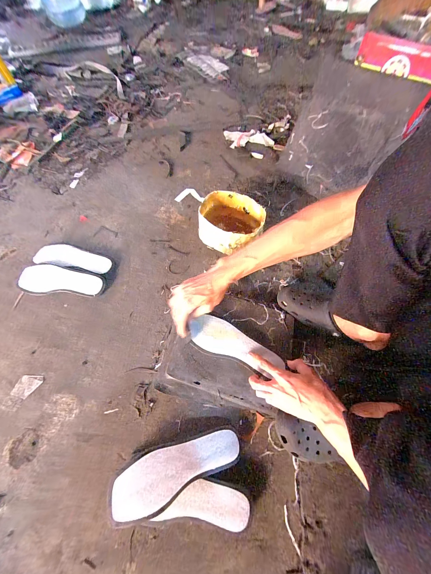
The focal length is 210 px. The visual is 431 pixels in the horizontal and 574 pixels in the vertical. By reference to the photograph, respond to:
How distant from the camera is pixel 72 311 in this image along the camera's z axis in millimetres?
598

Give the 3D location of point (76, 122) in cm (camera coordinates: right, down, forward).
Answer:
(-60.7, -71.7, 93.1)

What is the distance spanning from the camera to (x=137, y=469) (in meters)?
0.41

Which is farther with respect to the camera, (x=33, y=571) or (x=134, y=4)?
(x=134, y=4)

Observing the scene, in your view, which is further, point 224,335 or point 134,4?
point 134,4

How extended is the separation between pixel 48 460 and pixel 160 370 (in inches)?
11.20

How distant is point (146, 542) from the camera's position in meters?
0.40

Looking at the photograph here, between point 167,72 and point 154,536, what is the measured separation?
6.166 ft

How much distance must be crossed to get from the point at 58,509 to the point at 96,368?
0.26 meters

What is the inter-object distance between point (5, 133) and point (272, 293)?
120.1 centimetres

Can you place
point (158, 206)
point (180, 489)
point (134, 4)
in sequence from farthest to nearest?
point (134, 4) → point (158, 206) → point (180, 489)

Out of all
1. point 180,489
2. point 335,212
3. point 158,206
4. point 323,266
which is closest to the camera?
point 335,212

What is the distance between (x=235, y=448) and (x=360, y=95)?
1.00m

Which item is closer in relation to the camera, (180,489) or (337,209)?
(337,209)

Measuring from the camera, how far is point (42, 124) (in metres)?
0.91

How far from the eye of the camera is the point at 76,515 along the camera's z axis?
42.2 centimetres

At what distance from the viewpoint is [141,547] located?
1.316 feet

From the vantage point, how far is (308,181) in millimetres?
799

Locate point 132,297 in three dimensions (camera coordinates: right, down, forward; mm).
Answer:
(-243, 31, 622)

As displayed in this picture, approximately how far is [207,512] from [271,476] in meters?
0.14

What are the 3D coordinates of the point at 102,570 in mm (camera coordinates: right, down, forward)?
(-206, 518, 389)

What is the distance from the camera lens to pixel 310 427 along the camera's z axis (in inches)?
16.75

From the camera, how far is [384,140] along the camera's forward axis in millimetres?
678
